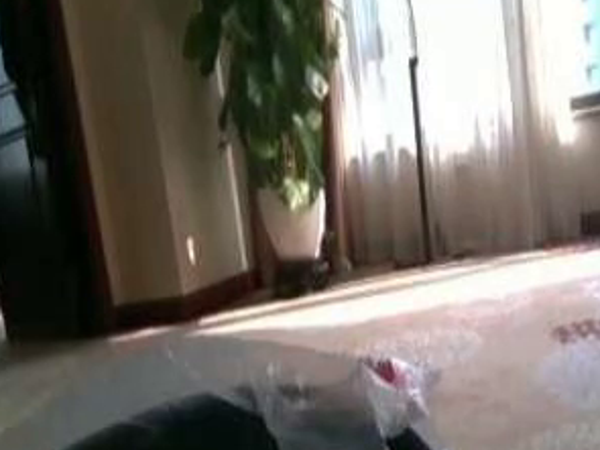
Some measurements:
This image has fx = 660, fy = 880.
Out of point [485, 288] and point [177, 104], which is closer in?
point [485, 288]
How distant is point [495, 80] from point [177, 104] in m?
1.6 metres
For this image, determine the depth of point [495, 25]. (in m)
3.3 metres
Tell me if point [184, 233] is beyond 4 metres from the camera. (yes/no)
no
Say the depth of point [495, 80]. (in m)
3.3 metres
